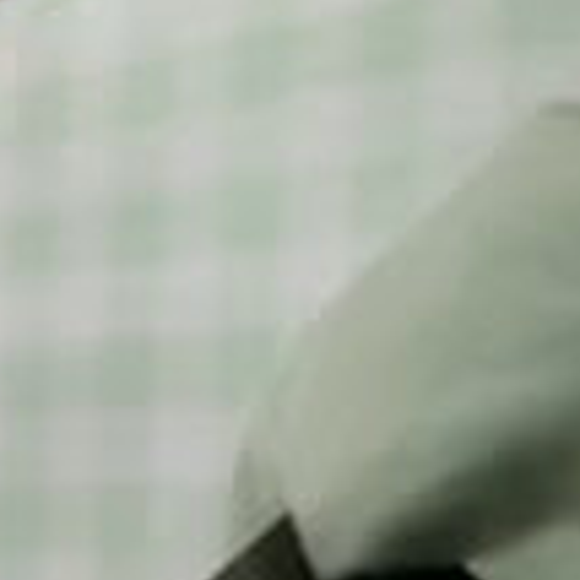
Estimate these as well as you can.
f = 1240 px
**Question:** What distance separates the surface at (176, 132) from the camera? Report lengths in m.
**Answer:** Roughly 0.692 m.

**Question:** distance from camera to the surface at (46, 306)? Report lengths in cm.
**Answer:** About 73.2 cm from the camera.

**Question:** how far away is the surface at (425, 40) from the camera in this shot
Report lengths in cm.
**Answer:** The depth is 60.8 cm.

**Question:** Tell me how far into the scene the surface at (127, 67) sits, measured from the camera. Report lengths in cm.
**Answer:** That's 71.5 cm.

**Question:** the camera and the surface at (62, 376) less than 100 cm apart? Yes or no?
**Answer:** Yes

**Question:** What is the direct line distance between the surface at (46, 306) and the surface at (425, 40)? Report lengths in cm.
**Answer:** 27.6 cm

